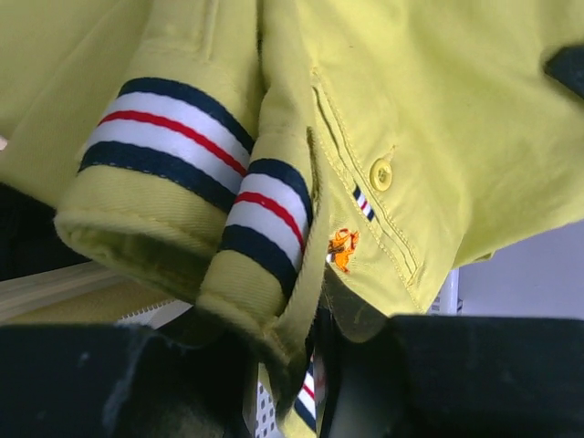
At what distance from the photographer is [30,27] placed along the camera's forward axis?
0.357ft

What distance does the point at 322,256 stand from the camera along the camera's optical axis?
0.092m

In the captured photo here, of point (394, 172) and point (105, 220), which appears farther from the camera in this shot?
point (394, 172)

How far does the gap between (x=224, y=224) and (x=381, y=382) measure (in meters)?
0.070

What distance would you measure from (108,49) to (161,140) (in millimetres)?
45

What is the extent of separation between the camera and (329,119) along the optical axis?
0.142 m

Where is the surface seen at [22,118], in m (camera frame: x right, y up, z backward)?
(-0.083, 0.032, -0.109)

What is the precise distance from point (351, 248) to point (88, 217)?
0.106 metres

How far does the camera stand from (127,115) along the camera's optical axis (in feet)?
0.292

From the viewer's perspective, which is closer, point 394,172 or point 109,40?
point 109,40

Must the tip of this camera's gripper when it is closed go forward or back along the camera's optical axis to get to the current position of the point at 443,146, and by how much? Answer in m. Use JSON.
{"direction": "forward", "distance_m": 0.059}

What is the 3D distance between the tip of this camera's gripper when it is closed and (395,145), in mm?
85

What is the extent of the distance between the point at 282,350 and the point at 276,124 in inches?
2.31

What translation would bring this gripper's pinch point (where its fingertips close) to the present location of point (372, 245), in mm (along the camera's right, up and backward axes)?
(41, 7, -19)

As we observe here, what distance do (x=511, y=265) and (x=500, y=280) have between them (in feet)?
0.126

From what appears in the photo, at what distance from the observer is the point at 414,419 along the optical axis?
0.030 metres

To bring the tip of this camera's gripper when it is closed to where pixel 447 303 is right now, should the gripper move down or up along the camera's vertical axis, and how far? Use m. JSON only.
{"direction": "down", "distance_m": 0.071}

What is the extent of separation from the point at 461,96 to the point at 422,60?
32 millimetres

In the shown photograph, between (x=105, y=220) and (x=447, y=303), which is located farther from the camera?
(x=447, y=303)

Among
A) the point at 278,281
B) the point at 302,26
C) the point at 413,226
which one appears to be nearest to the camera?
the point at 278,281

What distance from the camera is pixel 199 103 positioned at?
93 mm

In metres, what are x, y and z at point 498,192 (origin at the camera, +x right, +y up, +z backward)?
(0.132, 0.019, -0.228)

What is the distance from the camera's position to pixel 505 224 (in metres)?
0.233

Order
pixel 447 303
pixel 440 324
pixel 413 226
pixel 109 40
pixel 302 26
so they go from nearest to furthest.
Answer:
pixel 440 324
pixel 109 40
pixel 302 26
pixel 413 226
pixel 447 303

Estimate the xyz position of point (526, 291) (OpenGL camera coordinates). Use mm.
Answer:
(446, -135, -678)

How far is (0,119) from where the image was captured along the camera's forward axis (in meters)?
0.109

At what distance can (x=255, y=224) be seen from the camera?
82 mm
